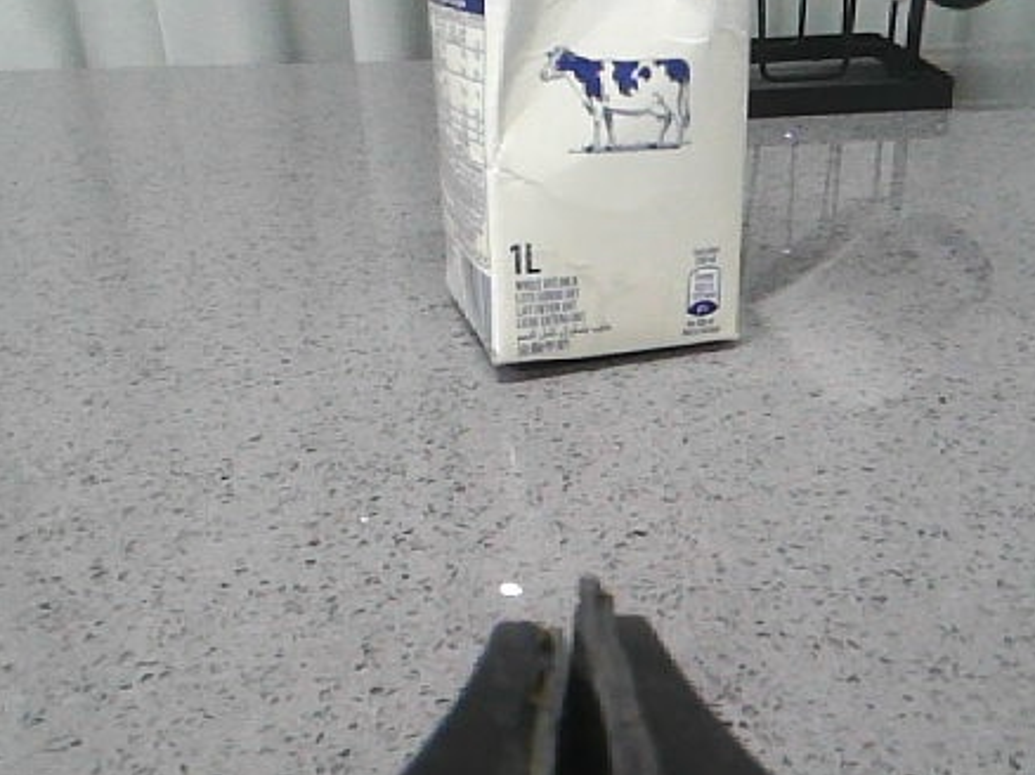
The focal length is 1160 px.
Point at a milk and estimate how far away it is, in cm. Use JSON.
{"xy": [591, 142], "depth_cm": 29.9}
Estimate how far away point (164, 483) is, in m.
0.283
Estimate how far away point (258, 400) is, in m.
0.321
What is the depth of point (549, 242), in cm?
30.8
